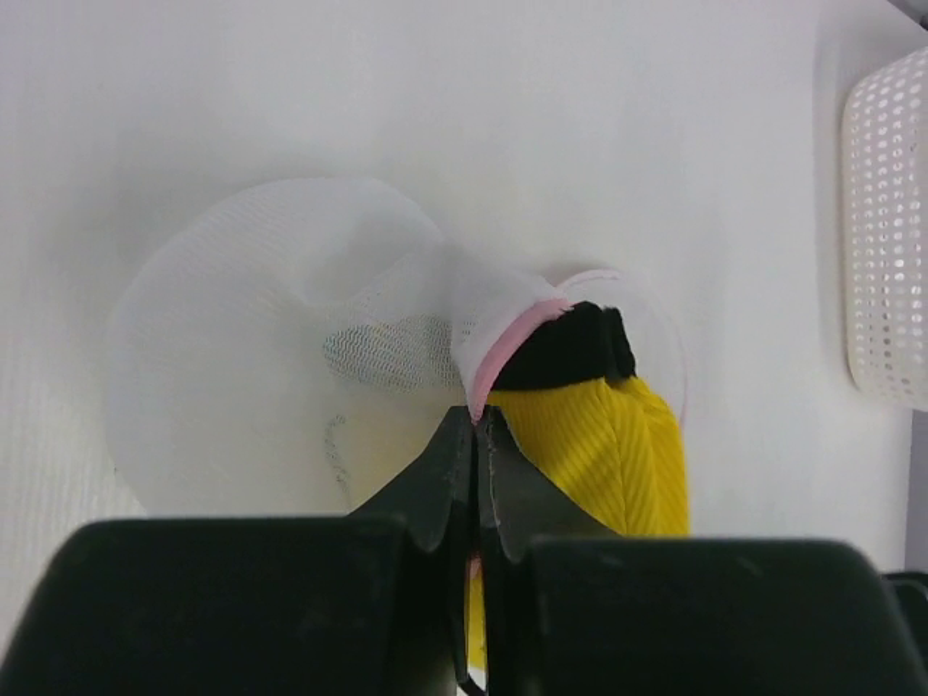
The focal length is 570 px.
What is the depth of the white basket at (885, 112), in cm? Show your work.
Real size ~ 28.9 cm
Opposite edges: (885, 68), (885, 398)
Apparent size = 398 - 68 = 330 px
Distance from the camera = focal length * real size / apparent size = 570 * 28.9 / 330 = 49.9 cm
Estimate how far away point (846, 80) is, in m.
0.523
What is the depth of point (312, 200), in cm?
26.5
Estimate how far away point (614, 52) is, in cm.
37.0
